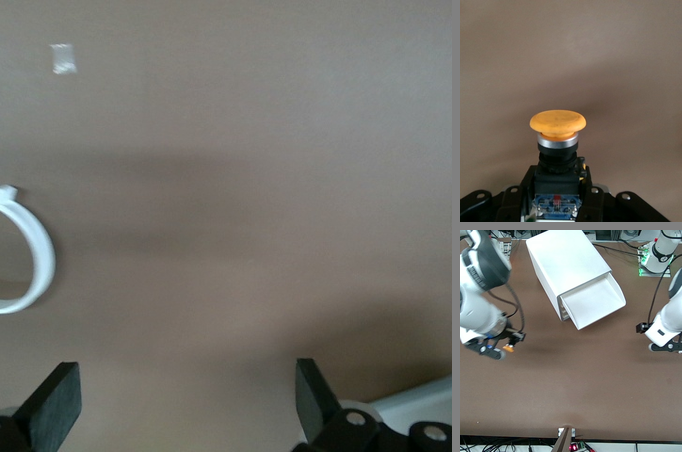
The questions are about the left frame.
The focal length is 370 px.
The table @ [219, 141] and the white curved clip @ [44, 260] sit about 0.270 m from each other.
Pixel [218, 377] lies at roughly 0.505 m from the camera.
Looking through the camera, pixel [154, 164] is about 0.425 m away.
